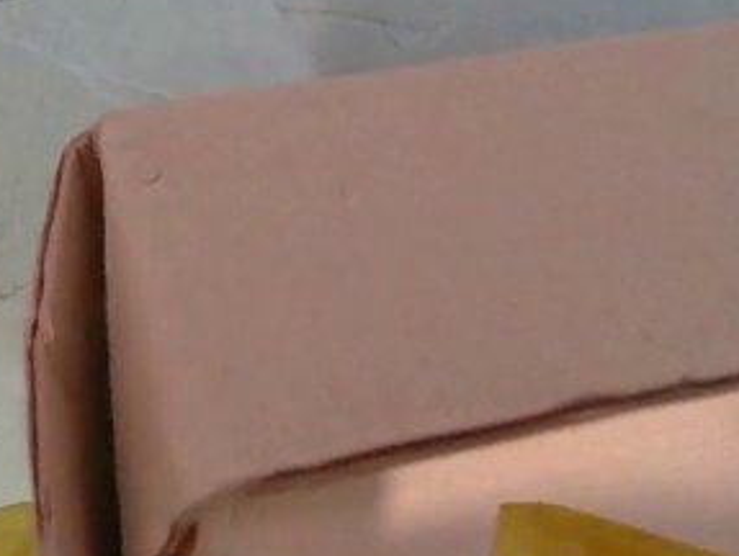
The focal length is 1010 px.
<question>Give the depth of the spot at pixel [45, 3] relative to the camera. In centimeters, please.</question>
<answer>12.7</answer>
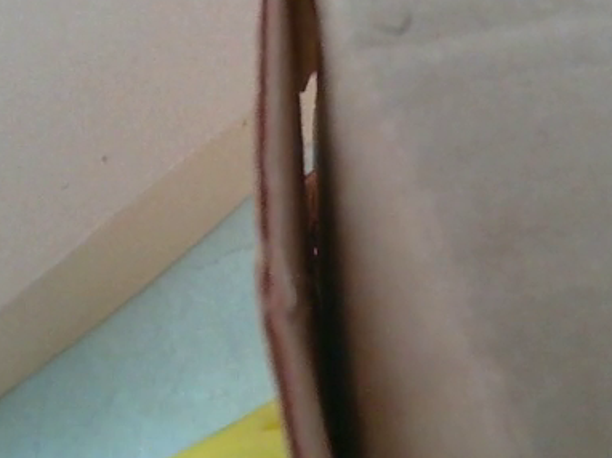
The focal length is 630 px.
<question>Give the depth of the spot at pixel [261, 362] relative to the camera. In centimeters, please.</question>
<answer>16.1</answer>
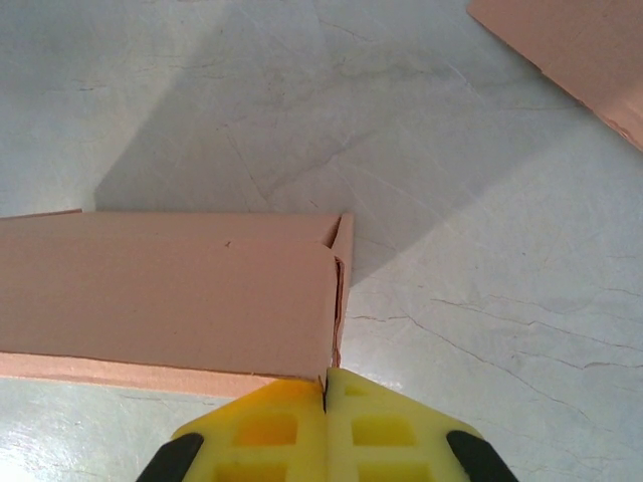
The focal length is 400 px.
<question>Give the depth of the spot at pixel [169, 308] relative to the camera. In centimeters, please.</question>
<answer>9.0</answer>
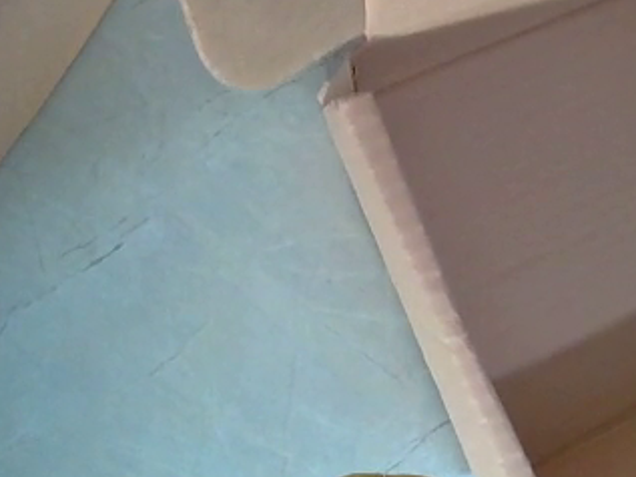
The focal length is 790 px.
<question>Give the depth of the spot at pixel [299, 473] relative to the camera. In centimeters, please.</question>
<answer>18.7</answer>
